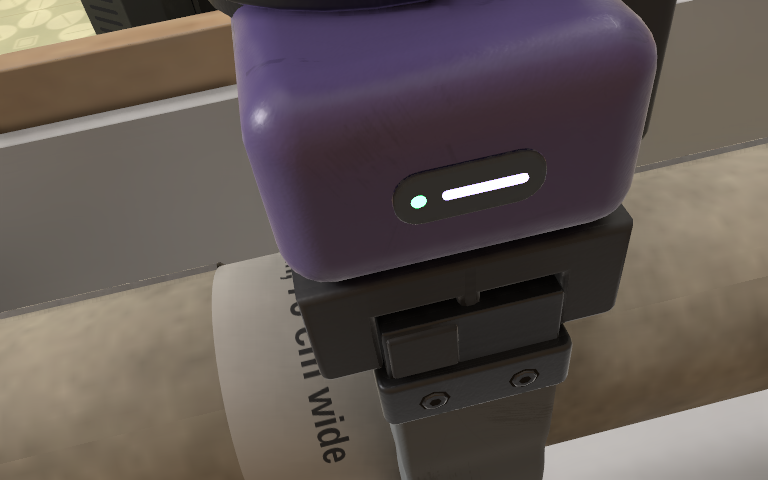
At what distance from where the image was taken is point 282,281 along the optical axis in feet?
0.517

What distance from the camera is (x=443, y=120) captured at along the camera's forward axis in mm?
71

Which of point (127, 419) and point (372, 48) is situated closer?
point (372, 48)

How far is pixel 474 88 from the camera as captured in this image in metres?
0.070

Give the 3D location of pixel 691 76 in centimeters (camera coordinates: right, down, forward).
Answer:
(17.1, -9.1, 36.0)

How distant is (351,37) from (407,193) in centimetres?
1.9

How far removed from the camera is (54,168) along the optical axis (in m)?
0.316

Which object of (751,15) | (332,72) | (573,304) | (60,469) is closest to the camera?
(332,72)

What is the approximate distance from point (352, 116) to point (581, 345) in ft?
0.334

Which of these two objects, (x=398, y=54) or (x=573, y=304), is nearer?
(x=398, y=54)

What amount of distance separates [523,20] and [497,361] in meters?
0.052

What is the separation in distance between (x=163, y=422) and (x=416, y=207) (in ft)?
0.312

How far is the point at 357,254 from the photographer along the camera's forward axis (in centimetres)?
8.2

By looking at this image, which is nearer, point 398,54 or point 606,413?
point 398,54

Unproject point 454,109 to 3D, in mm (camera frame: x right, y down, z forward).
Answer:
(8, -14, 70)

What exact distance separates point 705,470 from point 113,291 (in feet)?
0.891

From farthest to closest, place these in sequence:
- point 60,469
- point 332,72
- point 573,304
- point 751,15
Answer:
point 751,15
point 60,469
point 573,304
point 332,72

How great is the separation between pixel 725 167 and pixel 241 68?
14.1 centimetres

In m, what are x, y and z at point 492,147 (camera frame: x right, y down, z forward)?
(0.012, -0.011, 0.074)

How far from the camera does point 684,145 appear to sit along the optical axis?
395 millimetres

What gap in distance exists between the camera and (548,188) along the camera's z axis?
0.081m

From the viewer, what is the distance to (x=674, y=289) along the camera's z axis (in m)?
0.152

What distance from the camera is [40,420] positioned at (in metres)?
0.142
